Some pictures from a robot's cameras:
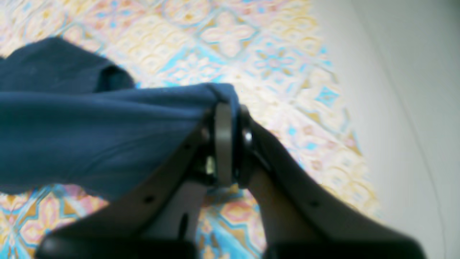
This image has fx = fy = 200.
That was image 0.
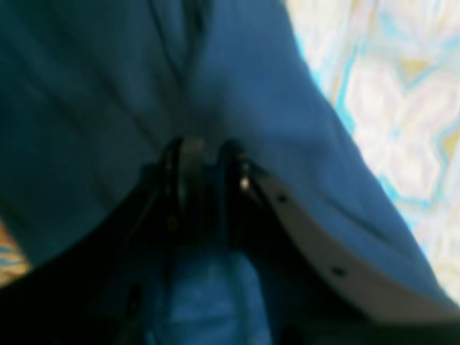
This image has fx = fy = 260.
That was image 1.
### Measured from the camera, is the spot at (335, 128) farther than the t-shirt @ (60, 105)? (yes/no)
Yes

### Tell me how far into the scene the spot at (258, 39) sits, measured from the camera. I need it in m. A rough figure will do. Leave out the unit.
0.12

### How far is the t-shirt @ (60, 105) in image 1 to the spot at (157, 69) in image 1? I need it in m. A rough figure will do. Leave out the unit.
0.05

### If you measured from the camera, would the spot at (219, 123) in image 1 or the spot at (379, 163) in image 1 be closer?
spot at (219, 123) in image 1

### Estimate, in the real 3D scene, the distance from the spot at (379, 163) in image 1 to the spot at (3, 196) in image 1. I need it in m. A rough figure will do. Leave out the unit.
0.19

